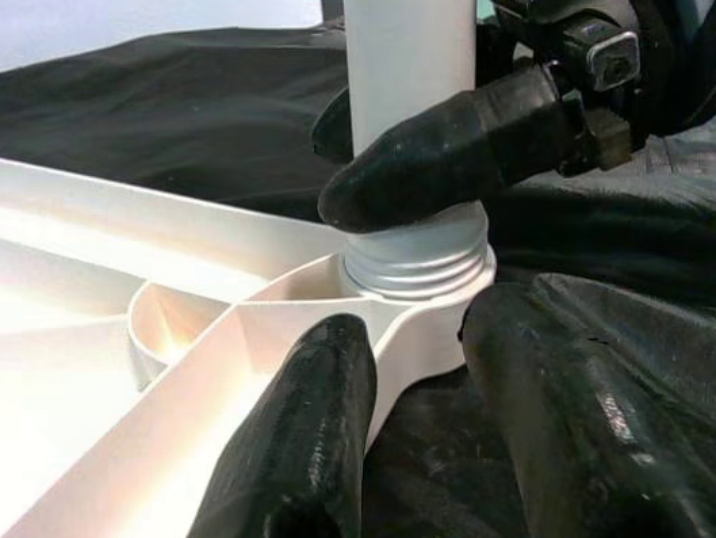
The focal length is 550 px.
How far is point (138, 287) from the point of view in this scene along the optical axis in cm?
18.3

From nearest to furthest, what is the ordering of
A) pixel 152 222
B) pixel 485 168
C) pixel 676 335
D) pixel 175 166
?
pixel 485 168 < pixel 676 335 < pixel 152 222 < pixel 175 166

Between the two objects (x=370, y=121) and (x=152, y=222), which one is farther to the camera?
(x=152, y=222)

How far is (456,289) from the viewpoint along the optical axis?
0.154 meters

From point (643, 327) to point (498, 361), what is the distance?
119 millimetres

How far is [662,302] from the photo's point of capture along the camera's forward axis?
7.29 inches

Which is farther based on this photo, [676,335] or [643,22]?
[676,335]

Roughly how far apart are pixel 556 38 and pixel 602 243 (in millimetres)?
101

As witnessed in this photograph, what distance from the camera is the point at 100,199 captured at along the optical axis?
0.759 feet

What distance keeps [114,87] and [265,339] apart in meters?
0.355

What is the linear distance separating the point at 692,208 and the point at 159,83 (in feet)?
1.223

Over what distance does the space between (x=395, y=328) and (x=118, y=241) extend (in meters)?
0.144

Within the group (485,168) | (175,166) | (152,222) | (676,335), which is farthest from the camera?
(175,166)

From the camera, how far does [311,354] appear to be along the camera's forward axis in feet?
0.264

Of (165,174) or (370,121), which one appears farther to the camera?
(165,174)

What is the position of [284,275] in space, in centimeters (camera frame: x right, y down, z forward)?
(-2.3, 0.2, 17.5)

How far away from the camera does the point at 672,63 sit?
13.8cm

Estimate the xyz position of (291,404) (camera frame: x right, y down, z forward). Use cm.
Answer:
(-0.8, 1.7, 6.8)

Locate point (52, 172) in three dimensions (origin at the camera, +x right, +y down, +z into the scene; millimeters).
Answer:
(-131, -41, 236)

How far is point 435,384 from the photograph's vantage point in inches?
6.58

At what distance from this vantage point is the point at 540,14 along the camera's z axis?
136mm

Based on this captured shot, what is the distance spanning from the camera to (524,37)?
0.145 meters
